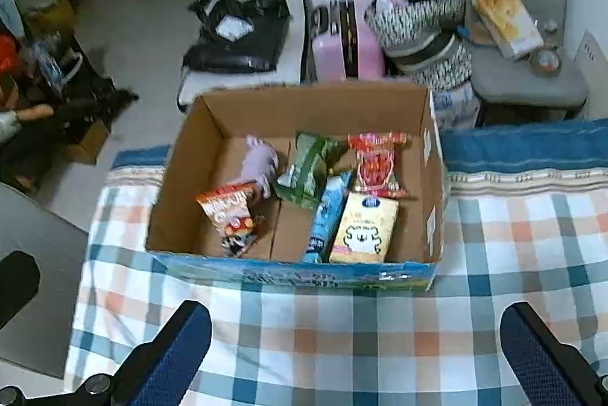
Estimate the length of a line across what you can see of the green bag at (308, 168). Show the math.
Real span ≈ 10.0 cm
Edges: (292, 203), (323, 137)
Span in the image = sqrt((323 - 292)^2 + (203 - 137)^2) = 73 px
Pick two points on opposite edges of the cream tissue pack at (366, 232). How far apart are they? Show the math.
Real span ≈ 6.2 cm
Edges: (339, 224), (391, 240)
Span in the image = sqrt((391 - 339)^2 + (240 - 224)^2) = 54 px
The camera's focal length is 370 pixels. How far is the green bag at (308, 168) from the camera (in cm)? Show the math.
Depth = focal length * real span / span in the image = 370 * 10.0 / 73 = 50.7 cm
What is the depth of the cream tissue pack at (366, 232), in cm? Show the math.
Depth = focal length * real span / span in the image = 370 * 6.2 / 54 = 42.5 cm
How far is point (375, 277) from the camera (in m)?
0.386
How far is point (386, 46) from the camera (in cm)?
105.2
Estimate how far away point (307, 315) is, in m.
0.429
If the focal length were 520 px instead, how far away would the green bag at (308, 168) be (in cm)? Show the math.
Depth = focal length * real span / span in the image = 520 * 10.0 / 73 = 71.2 cm
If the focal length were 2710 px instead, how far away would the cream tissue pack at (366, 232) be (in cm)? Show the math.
Depth = focal length * real span / span in the image = 2710 * 6.2 / 54 = 311.1 cm
